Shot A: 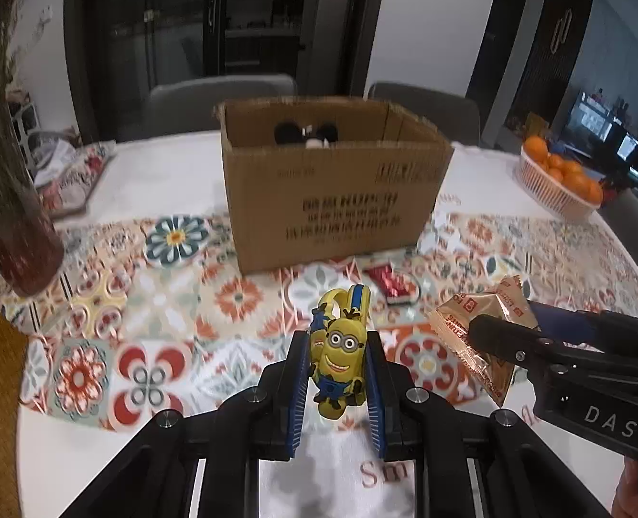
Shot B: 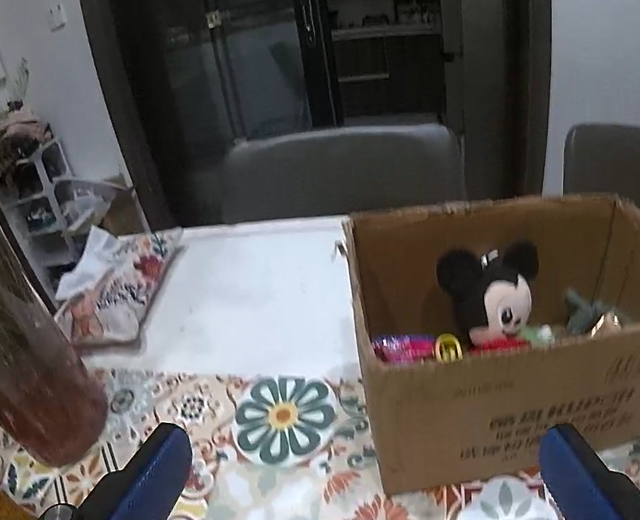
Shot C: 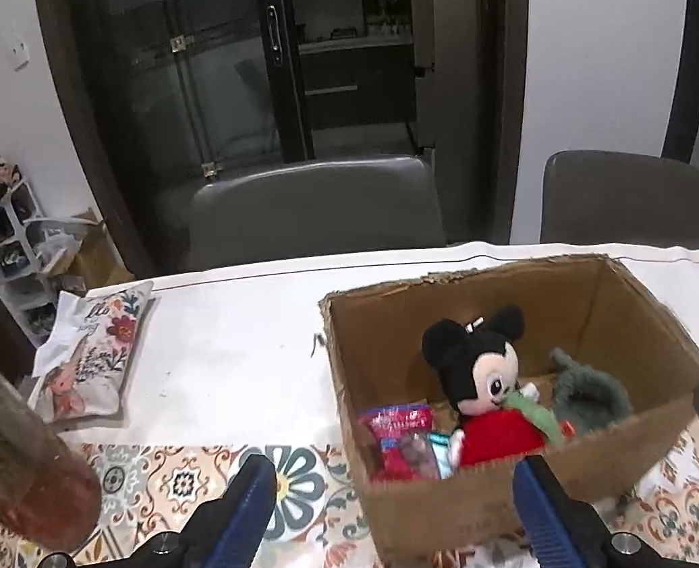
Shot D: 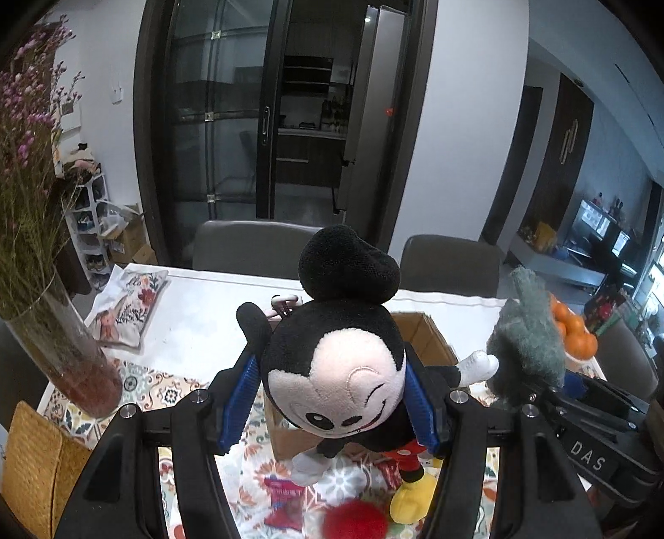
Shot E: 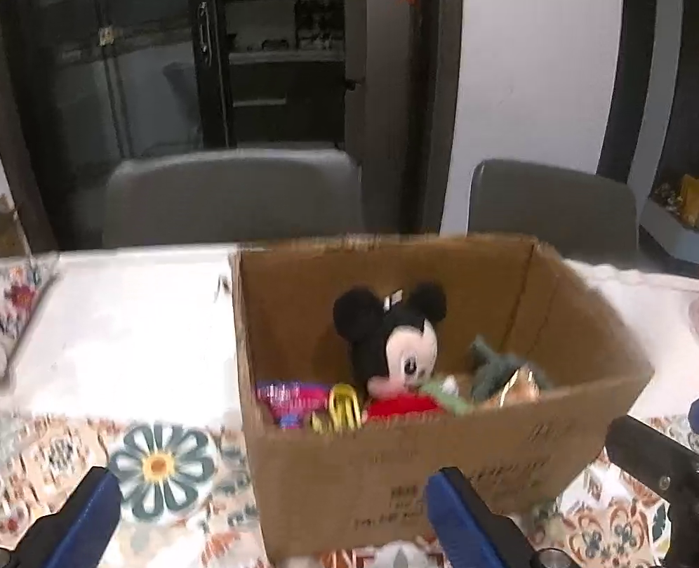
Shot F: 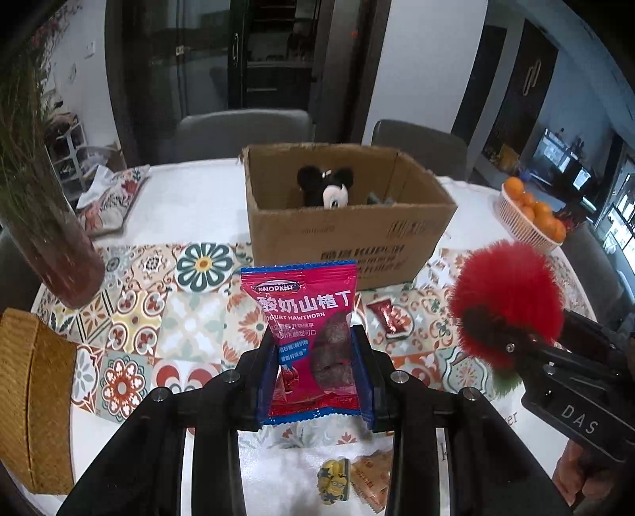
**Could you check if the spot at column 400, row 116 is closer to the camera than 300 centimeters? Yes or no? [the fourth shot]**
yes

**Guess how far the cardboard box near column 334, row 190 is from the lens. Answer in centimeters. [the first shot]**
Estimated at 27.4 centimeters.

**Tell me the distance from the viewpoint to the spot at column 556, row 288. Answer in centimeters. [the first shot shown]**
Looks like 36.3 centimeters.

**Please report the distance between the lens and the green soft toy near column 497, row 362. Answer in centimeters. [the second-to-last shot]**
Looks like 30.7 centimeters.

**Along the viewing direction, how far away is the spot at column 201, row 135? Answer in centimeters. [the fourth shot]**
Roughly 121.6 centimeters.

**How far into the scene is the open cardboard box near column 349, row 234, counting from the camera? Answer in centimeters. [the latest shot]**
The open cardboard box near column 349, row 234 sits about 23.7 centimeters away.

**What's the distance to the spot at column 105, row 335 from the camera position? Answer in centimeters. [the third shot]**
45.4 centimeters, roughly.

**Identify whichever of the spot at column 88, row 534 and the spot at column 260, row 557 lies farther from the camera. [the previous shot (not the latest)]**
The spot at column 260, row 557 is deeper.

